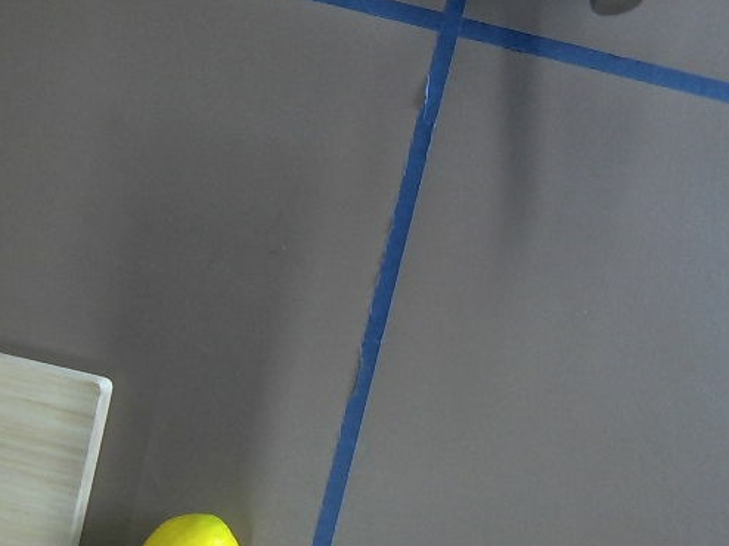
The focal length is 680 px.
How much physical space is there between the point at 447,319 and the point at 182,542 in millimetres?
177

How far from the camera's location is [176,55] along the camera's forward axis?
1.225ft

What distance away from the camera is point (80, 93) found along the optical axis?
14.71 inches

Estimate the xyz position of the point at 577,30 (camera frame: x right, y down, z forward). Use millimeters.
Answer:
(116, -132, 372)

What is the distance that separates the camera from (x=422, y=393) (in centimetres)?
37.2

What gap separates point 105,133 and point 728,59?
1.117 feet

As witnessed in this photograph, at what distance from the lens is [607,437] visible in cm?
37.1

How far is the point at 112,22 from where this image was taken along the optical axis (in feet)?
1.226

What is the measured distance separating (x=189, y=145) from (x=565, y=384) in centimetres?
24.3

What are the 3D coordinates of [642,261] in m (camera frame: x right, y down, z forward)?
(0.152, -0.006, 0.371)

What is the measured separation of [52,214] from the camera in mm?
373

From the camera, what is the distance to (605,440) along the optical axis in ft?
1.217

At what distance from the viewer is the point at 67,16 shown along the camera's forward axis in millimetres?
374

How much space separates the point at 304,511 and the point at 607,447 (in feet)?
0.558

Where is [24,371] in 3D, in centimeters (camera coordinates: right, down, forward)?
(-18.1, 5.2, 36.5)

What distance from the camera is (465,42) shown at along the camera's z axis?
373 millimetres

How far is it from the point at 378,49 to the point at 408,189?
0.253 ft

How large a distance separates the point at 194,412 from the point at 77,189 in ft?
0.447
